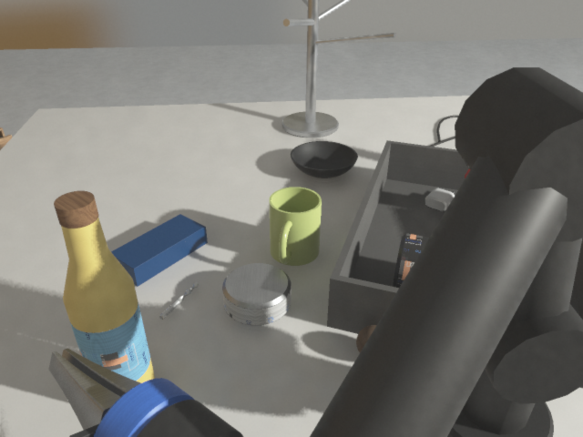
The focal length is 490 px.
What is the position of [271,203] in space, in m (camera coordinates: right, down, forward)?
(-0.026, -0.020, 0.661)

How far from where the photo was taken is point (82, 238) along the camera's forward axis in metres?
0.388

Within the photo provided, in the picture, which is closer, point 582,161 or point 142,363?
point 582,161

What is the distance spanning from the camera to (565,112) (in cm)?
26.6

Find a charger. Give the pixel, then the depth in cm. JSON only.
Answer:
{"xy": [439, 199], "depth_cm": 79.5}

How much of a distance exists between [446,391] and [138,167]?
801 millimetres

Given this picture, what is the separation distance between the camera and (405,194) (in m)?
0.850

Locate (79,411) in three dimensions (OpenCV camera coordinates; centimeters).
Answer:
(-14.8, 13.5, 34.1)

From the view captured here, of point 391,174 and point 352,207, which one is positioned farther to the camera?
point 391,174

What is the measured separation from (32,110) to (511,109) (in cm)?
355.9

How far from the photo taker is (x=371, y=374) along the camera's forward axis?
26.6 centimetres

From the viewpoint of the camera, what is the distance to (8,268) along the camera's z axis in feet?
2.227

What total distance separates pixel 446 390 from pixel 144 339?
31.1 centimetres

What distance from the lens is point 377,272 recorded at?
670mm

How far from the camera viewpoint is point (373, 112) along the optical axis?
1189mm

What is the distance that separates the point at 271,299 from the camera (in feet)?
1.890

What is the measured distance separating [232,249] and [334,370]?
25.7 cm

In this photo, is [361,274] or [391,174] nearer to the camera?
[361,274]
